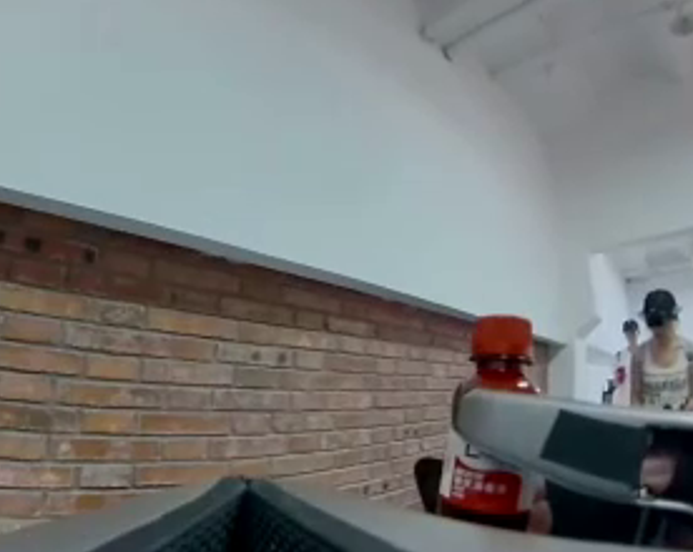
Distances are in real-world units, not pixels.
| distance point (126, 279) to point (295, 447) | 63.5 cm. |
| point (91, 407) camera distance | 61.6 cm. |
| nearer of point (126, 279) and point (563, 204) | Point (126, 279). |
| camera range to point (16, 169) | 47.2 cm. |
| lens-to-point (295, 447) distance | 98.0 cm. |
